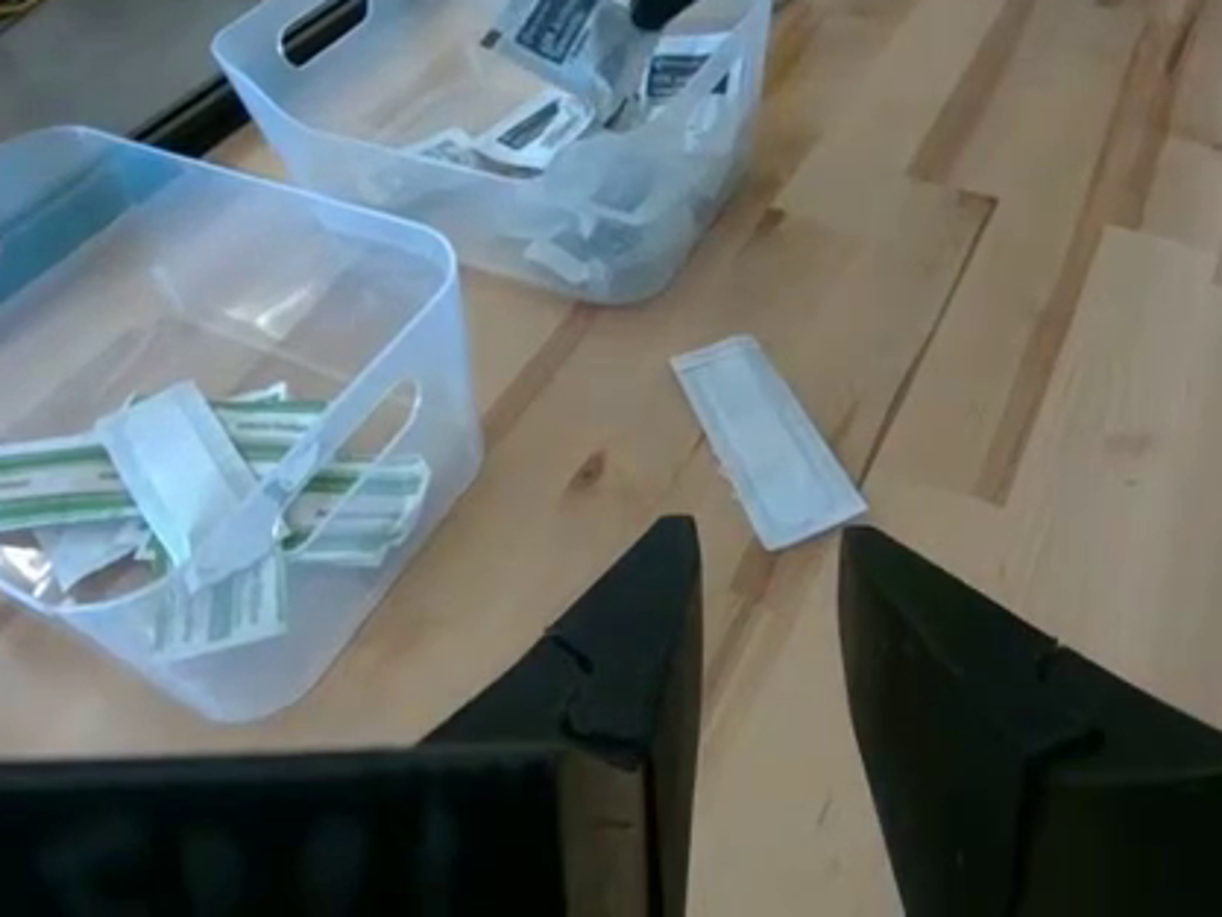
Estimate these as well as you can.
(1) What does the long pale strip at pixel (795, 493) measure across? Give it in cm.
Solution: 3.4 centimetres
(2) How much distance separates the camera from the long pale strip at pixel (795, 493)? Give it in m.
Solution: 0.306 metres
